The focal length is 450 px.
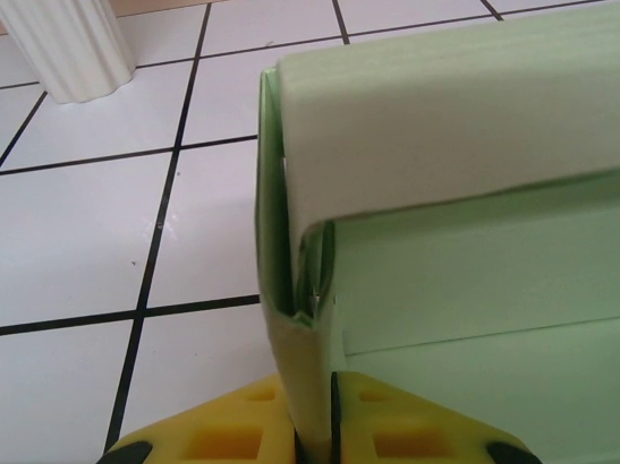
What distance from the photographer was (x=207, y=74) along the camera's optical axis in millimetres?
281

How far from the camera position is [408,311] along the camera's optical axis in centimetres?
12.0

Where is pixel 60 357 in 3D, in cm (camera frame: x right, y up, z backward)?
(-8.6, -4.3, -15.4)

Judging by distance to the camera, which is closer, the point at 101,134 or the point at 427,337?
the point at 427,337

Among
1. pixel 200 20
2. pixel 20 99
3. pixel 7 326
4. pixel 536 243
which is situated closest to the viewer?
pixel 536 243

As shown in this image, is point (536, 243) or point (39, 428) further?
point (39, 428)

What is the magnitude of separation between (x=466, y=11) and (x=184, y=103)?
7.75 inches

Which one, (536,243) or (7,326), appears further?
(7,326)

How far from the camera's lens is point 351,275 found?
0.352 feet

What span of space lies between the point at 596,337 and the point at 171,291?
142 mm

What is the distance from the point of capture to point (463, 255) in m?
0.106

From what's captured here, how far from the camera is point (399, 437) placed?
0.069m

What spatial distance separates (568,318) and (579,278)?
0.065ft

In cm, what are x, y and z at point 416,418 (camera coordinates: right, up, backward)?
(1.7, -2.9, -7.0)

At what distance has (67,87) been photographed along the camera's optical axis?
0.883 feet

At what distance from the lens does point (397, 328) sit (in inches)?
4.97

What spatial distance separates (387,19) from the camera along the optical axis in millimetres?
303

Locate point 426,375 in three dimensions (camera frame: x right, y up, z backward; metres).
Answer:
(0.034, -0.042, -0.131)

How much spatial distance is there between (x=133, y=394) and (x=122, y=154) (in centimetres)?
13.6

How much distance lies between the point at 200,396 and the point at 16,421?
0.059 m

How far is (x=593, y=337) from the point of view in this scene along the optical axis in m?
0.131

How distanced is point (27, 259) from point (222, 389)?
11.1 centimetres

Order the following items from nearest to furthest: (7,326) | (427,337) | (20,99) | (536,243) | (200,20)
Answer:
(536,243) < (427,337) < (7,326) < (20,99) < (200,20)
